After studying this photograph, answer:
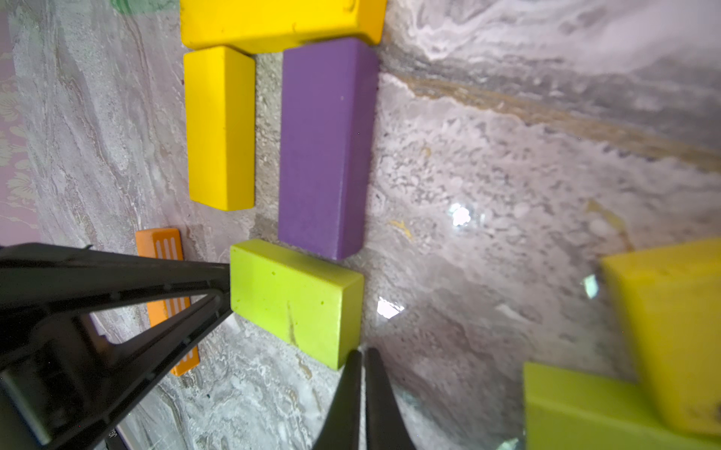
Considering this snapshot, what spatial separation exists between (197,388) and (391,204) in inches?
7.68

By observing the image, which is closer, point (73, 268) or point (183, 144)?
point (73, 268)

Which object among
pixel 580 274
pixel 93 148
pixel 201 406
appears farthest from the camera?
pixel 93 148

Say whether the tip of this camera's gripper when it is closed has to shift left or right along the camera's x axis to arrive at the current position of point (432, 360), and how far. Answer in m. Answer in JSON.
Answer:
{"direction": "right", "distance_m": 0.024}

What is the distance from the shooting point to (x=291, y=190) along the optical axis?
0.285 feet

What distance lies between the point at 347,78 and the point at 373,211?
0.040 metres

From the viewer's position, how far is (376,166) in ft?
0.283

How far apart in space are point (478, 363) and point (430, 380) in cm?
1.8

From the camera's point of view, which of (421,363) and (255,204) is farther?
(255,204)

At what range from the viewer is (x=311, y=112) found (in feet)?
0.257

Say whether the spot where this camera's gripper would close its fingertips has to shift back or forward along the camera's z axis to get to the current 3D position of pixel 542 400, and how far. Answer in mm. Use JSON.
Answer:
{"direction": "back", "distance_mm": 38}

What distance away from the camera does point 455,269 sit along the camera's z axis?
0.255 feet

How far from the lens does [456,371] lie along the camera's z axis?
0.082 metres

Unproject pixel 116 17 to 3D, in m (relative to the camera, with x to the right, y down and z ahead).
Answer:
(-0.162, -0.126, 0.168)

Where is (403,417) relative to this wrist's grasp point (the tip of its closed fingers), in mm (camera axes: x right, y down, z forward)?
(15, 18, -1)

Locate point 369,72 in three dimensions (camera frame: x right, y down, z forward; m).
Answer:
(0.003, -0.041, 0.075)

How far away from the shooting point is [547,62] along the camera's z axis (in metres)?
0.060

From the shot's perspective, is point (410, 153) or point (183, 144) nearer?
point (410, 153)

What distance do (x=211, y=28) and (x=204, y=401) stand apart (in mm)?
209

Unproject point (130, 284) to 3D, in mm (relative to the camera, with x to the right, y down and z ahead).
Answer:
(-83, 22, 92)

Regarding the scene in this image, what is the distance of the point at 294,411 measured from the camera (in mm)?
127

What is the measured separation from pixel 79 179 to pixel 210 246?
0.225 meters

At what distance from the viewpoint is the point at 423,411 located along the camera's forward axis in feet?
0.295

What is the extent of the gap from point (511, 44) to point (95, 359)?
0.173 metres

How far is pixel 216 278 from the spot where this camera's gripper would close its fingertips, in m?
0.073

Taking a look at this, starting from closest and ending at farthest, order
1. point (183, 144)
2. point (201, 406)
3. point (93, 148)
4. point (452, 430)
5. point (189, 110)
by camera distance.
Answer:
point (452, 430) < point (189, 110) < point (183, 144) < point (201, 406) < point (93, 148)

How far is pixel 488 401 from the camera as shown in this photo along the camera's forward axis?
0.078m
